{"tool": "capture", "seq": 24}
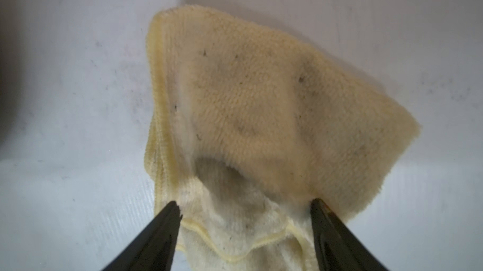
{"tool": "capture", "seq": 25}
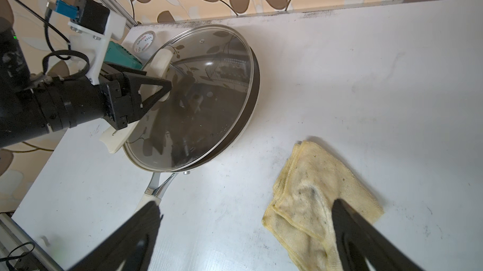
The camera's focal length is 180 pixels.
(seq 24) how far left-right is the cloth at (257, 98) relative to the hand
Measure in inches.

right: 0.3

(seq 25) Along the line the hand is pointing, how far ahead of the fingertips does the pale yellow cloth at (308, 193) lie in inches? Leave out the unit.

5.1

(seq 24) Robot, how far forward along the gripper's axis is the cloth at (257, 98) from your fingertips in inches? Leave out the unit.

0.6

